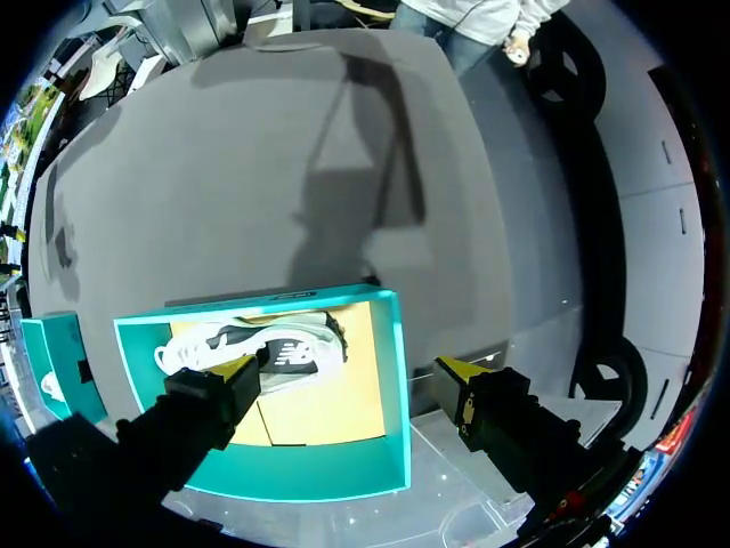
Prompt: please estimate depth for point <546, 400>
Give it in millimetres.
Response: 436 millimetres

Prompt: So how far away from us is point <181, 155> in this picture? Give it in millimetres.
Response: 332 millimetres

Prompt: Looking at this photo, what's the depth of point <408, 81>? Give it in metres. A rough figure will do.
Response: 0.38 metres

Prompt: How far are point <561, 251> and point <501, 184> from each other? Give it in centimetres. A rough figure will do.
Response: 25 centimetres

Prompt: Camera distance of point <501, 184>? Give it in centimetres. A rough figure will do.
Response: 41 centimetres

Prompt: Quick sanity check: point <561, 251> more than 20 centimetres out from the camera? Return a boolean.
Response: true

